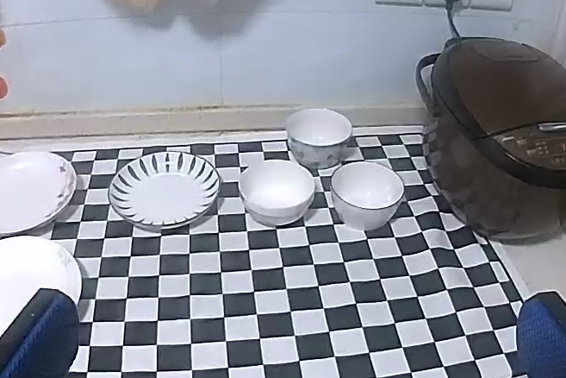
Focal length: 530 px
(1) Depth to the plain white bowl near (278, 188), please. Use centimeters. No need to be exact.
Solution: 83 centimeters
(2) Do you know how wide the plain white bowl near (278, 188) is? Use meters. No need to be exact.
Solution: 0.12 meters
